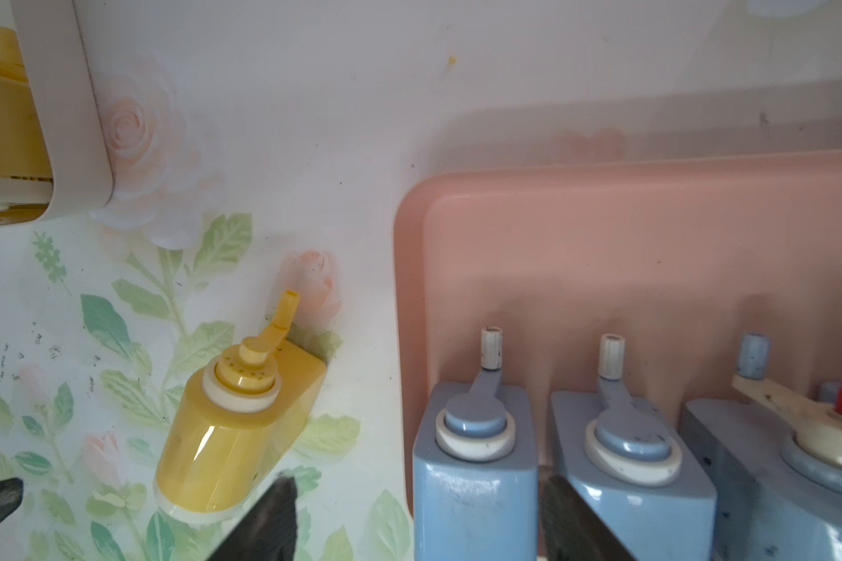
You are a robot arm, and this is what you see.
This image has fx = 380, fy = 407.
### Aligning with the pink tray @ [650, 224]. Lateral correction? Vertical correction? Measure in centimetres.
11.9 right and 2.0 up

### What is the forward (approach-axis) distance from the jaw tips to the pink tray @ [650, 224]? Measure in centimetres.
12.6

